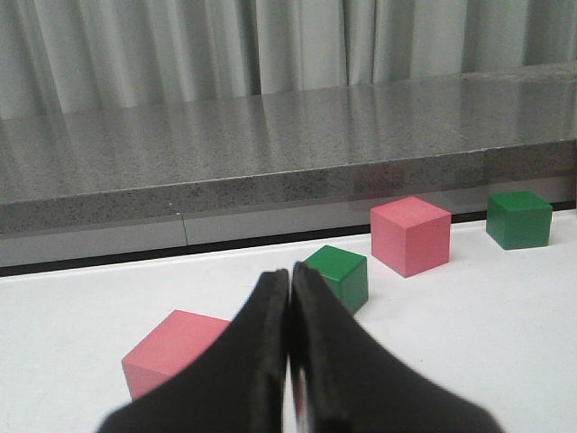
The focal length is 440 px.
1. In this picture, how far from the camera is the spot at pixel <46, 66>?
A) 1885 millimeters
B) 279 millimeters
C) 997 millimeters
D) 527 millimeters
C)
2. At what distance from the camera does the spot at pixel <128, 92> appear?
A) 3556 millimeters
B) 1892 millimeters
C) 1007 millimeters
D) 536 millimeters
C)
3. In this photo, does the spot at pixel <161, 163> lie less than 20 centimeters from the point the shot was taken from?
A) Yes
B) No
B)
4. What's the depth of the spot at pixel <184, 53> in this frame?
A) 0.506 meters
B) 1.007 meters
B)
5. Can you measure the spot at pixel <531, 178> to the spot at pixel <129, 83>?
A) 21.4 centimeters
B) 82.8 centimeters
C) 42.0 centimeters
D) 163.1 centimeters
B)
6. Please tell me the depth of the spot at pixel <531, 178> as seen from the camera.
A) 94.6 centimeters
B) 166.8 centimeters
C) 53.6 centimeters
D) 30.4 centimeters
C)
